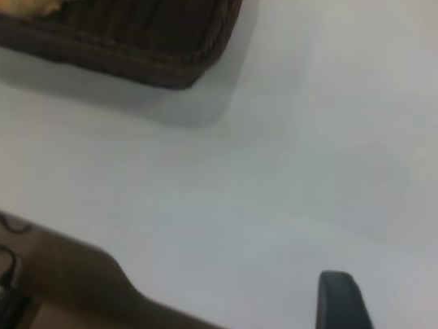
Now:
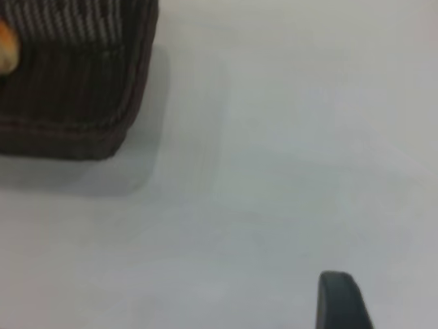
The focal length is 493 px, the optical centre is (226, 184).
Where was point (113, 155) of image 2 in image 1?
[190, 87]
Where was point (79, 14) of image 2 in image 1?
out of view
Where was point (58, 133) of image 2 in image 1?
[143, 60]
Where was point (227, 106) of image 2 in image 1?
[313, 52]
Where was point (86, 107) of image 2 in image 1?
[170, 34]
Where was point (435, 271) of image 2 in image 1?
out of view
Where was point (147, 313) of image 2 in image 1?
[202, 247]
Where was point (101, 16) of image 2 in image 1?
out of view
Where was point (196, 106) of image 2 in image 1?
[280, 48]
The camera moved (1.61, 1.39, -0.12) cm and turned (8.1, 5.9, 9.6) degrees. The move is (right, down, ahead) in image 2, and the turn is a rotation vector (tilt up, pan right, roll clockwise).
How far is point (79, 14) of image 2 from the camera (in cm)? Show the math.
In image 1: out of view, so can't triangulate
Depth ≈ 51.7 cm
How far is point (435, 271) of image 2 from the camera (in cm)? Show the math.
In image 1: out of view, so can't triangulate
Depth ≈ 45.5 cm
